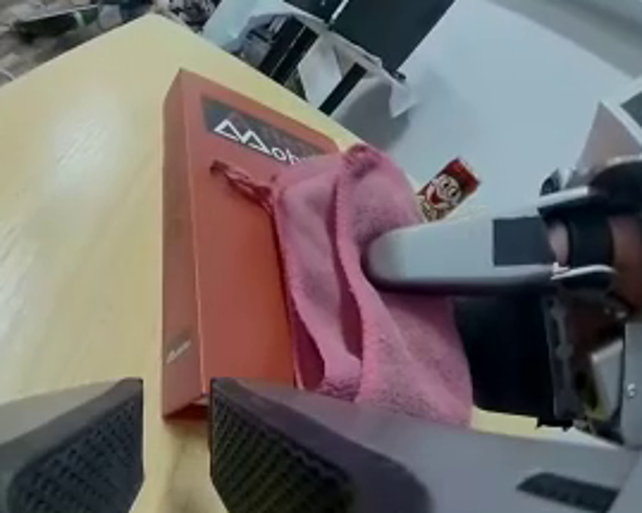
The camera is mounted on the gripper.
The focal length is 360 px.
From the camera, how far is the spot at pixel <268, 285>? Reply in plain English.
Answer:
Looks like 175 millimeters.
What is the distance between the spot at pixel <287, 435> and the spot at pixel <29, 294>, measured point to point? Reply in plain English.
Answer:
approx 117 millimeters
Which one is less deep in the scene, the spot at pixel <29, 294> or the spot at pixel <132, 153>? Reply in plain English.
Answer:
The spot at pixel <29, 294> sits closer.
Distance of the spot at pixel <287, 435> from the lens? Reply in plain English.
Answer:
Roughly 87 millimeters.
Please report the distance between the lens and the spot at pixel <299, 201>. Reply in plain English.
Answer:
Maybe 191 millimeters.
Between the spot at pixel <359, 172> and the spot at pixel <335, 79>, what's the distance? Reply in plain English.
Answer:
About 2498 millimeters, straight-line.
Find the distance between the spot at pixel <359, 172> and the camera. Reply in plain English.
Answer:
Maybe 187 millimeters.
